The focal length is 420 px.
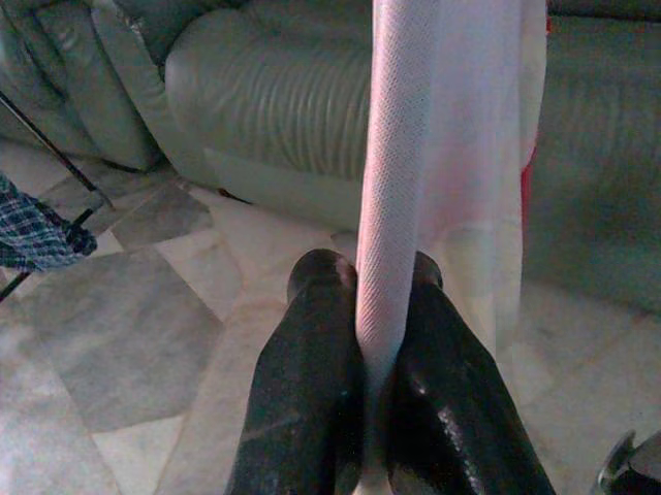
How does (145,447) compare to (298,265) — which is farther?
(145,447)

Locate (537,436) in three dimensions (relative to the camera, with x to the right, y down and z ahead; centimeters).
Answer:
(32.3, 29.8, 66.3)

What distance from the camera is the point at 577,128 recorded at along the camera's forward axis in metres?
0.545

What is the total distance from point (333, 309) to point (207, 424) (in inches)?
28.99

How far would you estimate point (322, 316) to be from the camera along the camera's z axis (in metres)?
0.062

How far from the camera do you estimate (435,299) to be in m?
0.066

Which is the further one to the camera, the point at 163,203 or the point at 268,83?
the point at 163,203

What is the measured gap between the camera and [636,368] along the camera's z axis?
2.423 ft

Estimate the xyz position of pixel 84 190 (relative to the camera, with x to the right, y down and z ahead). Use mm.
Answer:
(-657, -159, 1068)

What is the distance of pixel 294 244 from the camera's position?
93.1 cm

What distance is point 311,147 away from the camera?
0.681m

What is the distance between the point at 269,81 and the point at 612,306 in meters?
0.781

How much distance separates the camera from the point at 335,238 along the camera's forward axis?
0.938 meters

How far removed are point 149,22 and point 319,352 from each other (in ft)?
2.686

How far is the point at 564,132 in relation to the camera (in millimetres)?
547

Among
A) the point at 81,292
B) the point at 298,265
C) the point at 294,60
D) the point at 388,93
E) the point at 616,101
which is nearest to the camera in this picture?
the point at 388,93

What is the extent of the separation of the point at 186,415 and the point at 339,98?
589 millimetres

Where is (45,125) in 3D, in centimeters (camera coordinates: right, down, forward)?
(-71.7, -31.2, 101.0)

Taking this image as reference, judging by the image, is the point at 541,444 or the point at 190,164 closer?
the point at 541,444

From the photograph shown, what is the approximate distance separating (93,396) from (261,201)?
49.0 centimetres

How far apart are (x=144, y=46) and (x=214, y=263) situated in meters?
0.438

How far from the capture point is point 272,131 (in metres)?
0.690

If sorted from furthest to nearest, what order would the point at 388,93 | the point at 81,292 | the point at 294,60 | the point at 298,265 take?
the point at 81,292
the point at 294,60
the point at 298,265
the point at 388,93
